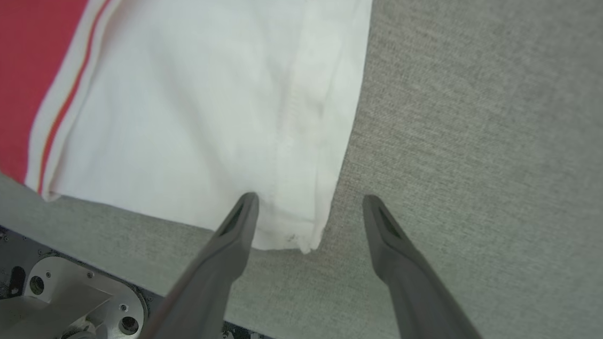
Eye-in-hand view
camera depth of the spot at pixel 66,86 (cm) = 10.7
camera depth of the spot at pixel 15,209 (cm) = 13.1
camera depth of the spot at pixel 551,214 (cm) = 11.1
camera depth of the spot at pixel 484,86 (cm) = 10.5
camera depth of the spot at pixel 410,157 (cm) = 11.1
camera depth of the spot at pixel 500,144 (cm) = 10.8
